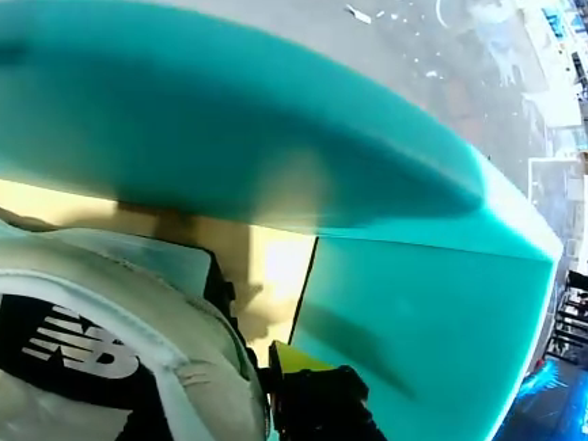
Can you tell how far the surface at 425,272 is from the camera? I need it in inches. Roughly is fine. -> It's roughly 4in from the lens.
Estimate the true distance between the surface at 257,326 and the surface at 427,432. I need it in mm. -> 114mm
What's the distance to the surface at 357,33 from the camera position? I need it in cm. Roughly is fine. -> It's about 21cm away.
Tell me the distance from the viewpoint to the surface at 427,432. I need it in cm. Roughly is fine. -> It's roughly 7cm from the lens.
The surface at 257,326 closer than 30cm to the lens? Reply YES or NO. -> YES
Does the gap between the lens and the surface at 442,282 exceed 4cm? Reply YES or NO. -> YES
